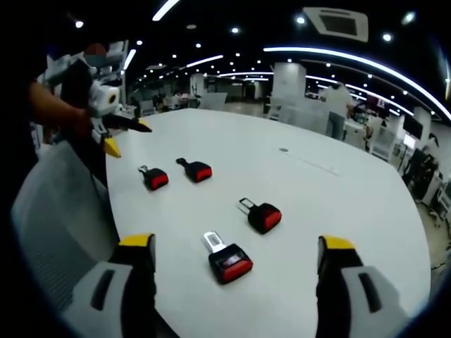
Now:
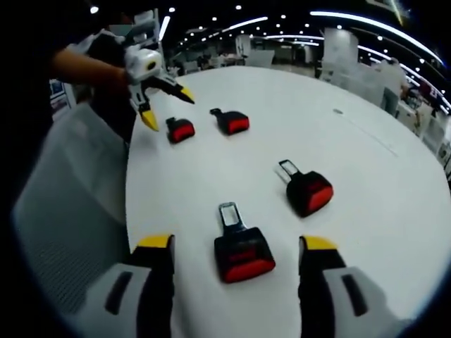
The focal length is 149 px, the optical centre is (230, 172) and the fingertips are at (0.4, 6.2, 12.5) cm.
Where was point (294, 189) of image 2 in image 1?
[253, 217]
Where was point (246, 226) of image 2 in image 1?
[226, 244]
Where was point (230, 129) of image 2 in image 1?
[197, 178]
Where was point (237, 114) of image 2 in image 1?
[200, 164]
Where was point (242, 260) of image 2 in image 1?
[231, 265]
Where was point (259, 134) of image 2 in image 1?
[221, 178]
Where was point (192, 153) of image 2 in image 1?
[169, 198]
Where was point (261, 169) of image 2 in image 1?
[225, 207]
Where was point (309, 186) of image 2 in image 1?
[263, 213]
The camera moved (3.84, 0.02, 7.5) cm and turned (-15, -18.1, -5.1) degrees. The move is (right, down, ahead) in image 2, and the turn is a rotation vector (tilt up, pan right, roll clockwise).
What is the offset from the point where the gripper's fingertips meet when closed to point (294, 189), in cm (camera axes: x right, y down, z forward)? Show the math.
In image 1: (253, 217)
Lens distortion: small
Without the rotation = (253, 217) rotated by (15, 18.1, 5.1) degrees = (300, 183)
Shift in x = 300 - 294 = 6 px, too small to triangulate
Depth ≈ 16.5 cm
Right of the camera ≈ 7.6 cm
Down from the camera ≈ 2.0 cm
Offset = (right, down, depth) - fingertips = (7.6, 2.0, 16.5) - (0.4, 6.2, 12.5) = (7.2, -4.2, 4.0) cm
If I closed now, would that point be between the fingertips? no
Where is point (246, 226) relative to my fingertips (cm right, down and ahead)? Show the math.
In image 1: (226, 244)
Lens distortion: too large to triangulate
Depth ≈ 16.2 cm
Right of the camera ≈ 1.8 cm
Down from the camera ≈ 6.1 cm
Offset = (right, down, depth) - fingertips = (1.8, 6.1, 16.2) - (0.4, 6.2, 12.5) = (1.4, -0.1, 3.7) cm
If I closed now, would that point be between the fingertips? no
